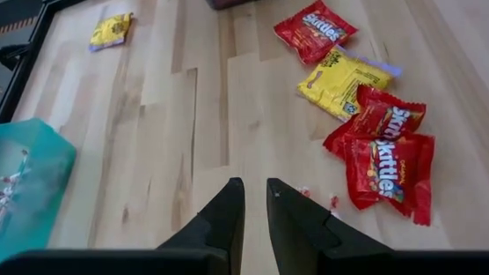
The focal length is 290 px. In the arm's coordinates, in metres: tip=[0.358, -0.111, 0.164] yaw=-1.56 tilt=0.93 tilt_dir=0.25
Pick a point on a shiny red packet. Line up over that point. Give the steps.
Shiny red packet: at (390, 116)
Where the gripper would land: (300, 258)
Gap right in the image ≈ 0.096 m
Gap up in the image ≈ 0.109 m
Image right, in the arm's axes = (cos(yaw), sin(yaw)) = (cos(-1.56), sin(-1.56)) = (0.011, -1.000)
Image up, in the arm's axes = (-sin(yaw), cos(yaw)) = (1.000, 0.011)
Move = gap right * image right + gap up * image up = 0.096 * (0.011, -1.000) + 0.109 * (1.000, 0.011) = (0.110, -0.095) m
New position = tip + move = (0.358, -0.111) + (0.110, -0.095) = (0.468, -0.206) m
Distance to move = sqrt(0.110^2 + (-0.095)^2) = 0.145 m
Lined up already (within 0.02 m)? 0.145 >= 0.02, so no
